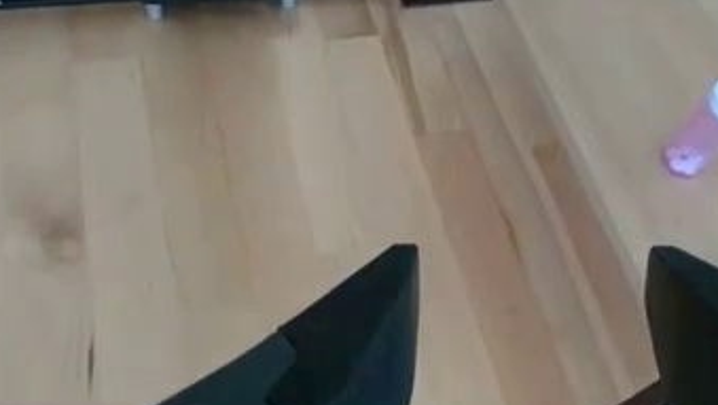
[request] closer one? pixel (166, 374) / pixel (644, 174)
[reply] pixel (644, 174)
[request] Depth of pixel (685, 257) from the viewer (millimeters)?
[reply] 95
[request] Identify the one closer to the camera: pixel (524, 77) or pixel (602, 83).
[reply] pixel (602, 83)
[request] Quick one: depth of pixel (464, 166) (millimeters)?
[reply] 535
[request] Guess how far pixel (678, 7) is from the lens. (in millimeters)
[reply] 441
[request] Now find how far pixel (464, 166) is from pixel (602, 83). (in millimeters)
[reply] 155
